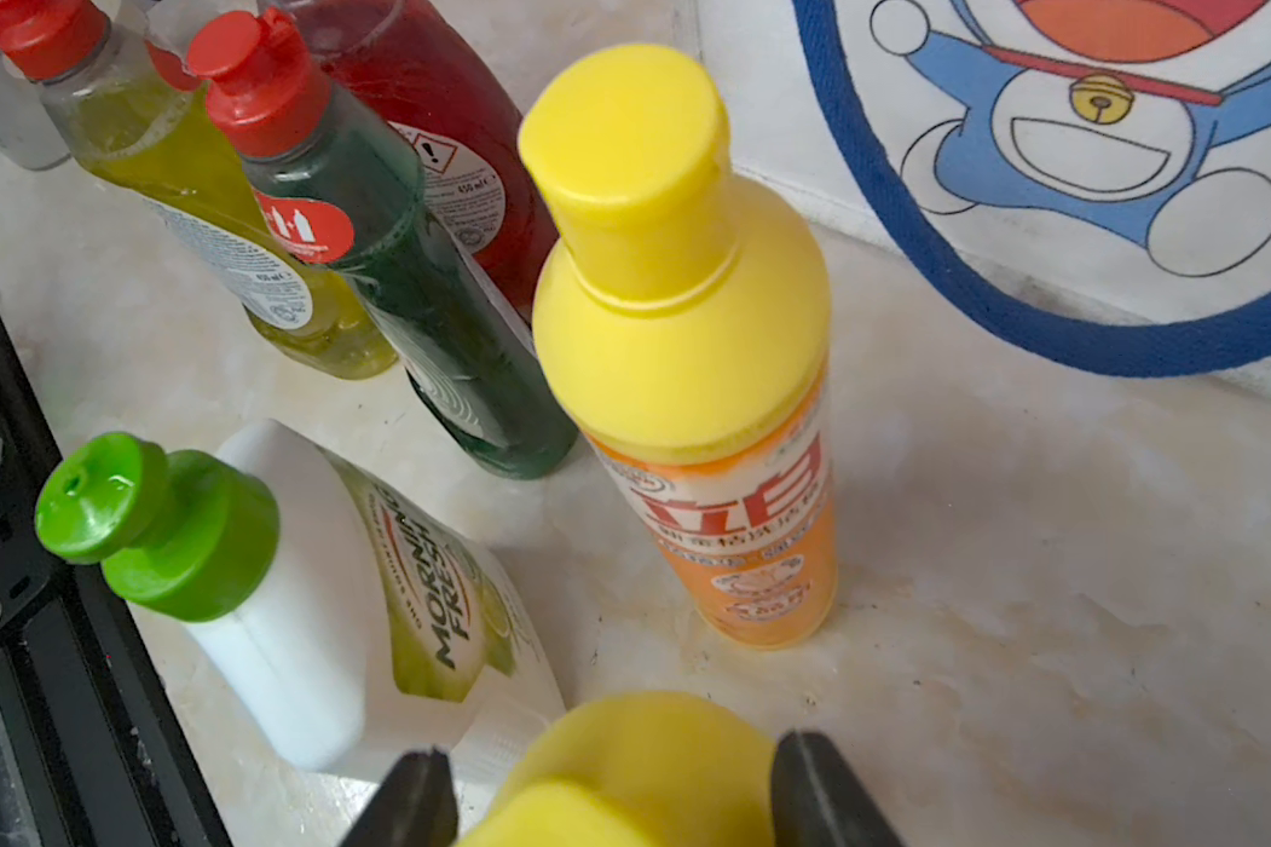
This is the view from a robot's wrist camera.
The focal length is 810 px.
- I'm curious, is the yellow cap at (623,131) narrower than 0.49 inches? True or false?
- False
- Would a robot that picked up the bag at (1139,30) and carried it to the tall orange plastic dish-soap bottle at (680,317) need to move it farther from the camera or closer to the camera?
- Closer
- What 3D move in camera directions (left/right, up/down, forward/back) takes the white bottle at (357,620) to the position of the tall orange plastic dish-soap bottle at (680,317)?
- 2.7 inches right, 2.5 inches up and 2.5 inches back
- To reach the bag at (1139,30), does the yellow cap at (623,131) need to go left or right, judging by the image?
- Right
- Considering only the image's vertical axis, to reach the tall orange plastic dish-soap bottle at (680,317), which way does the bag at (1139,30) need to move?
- Down
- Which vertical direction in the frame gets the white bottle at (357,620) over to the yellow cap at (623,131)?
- Up
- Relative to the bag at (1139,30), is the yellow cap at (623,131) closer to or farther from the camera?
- Closer
